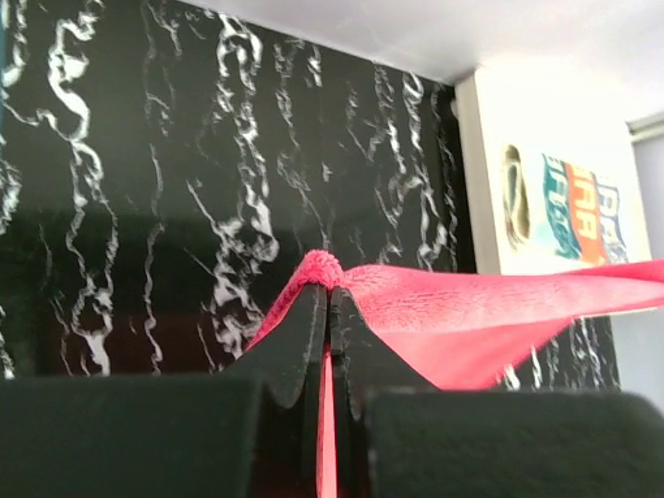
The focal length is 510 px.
The z-distance from the camera to the point at [594, 347] is 707 mm.
From the viewpoint, the point at [336, 211] is farther than the point at [111, 17] by approximately 99 mm.
From the point at [594, 347] to the point at [492, 191] it is 321 mm.
The direct distance between the point at [458, 207] and the point at [336, 211] works out to 176 mm.
Measured point to point, the point at [111, 17] and the point at [27, 12] are 55 mm apart.
The point at [492, 191] lies at roughly 547 mm from the camera.
